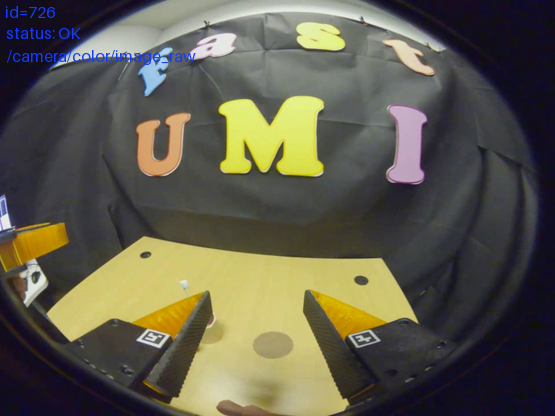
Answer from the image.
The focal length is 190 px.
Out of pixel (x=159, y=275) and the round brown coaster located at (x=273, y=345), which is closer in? the round brown coaster located at (x=273, y=345)
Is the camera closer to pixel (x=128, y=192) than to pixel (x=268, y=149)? no
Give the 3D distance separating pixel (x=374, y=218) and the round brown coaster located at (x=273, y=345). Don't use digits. fifty-eight centimetres
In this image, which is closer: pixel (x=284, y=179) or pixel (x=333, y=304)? pixel (x=333, y=304)
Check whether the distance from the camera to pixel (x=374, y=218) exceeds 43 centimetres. yes
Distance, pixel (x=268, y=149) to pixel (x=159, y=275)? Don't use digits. sixty-seven centimetres
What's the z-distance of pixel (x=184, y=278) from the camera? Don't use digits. fifty-six centimetres
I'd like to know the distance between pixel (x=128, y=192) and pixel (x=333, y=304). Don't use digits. one hundred ten centimetres
